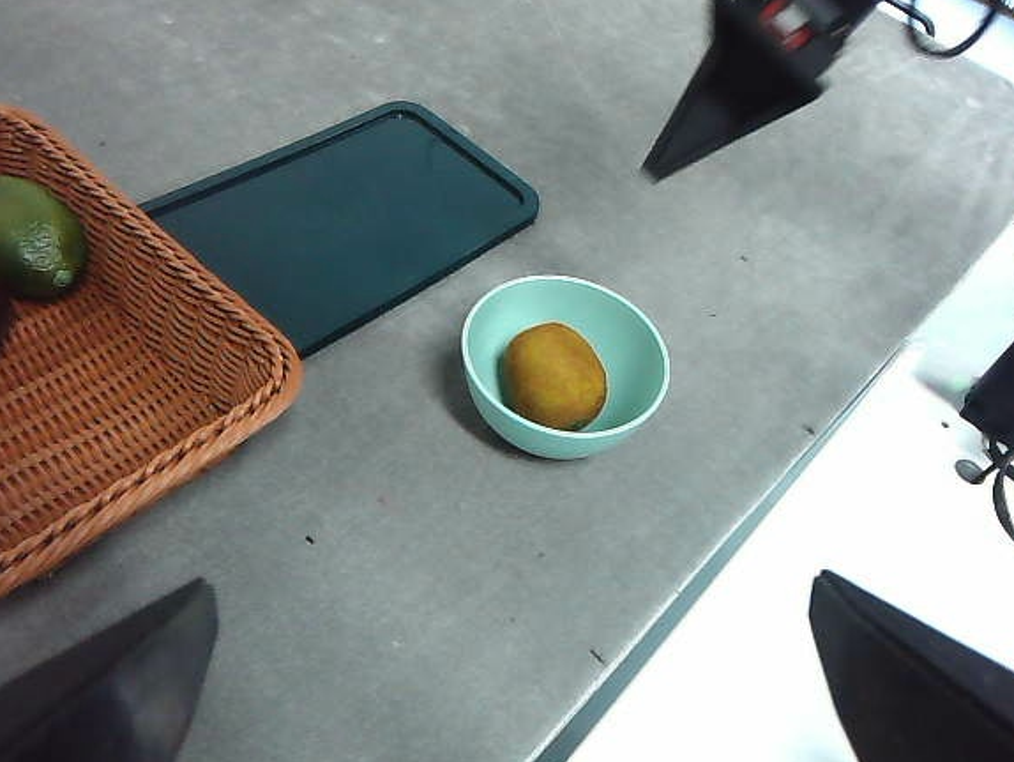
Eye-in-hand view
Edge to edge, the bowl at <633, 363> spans 11.8 cm.
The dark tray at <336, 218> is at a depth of 56.1 cm.
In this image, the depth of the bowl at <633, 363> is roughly 48.8 cm.
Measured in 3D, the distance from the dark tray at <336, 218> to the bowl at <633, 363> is 23.5 cm.
